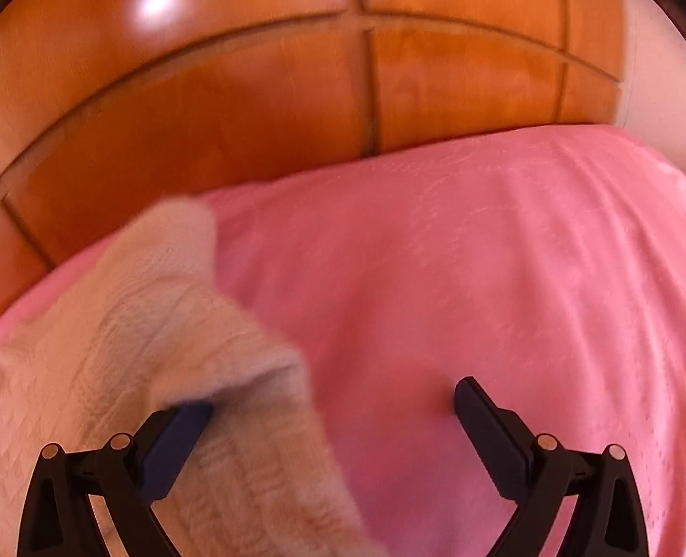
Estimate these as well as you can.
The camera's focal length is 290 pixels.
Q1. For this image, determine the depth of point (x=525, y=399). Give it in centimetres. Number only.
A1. 11.3

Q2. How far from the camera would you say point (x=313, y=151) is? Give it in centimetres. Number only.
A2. 29.6

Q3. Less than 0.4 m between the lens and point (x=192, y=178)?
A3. yes

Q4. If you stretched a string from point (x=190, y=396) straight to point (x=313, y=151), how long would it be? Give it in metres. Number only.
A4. 0.274

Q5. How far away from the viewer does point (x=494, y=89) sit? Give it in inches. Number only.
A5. 12.3

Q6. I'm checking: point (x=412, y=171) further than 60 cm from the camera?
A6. no

